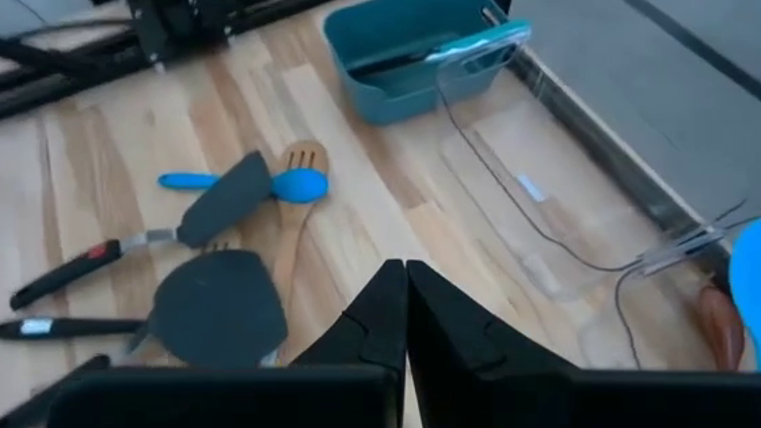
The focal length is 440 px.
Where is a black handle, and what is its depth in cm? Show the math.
Location: (106, 253)
Edge pixels: (9, 304), (119, 245)
Size in pixels = sqrt((119 - 9)**2 + (304 - 245)**2) = 125 px
Physical size ~ 12.2 cm
Distance = focal length * physical size / size in pixels = 440 * 12.2 / 125 = 42.9 cm
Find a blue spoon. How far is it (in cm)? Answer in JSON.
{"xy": [301, 182], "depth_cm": 48.8}
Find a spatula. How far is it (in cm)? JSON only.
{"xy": [235, 194], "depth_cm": 46.1}
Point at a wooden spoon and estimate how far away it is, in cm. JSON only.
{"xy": [304, 154], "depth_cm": 52.2}
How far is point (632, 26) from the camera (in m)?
1.859
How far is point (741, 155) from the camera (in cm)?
149.4
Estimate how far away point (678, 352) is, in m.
0.393
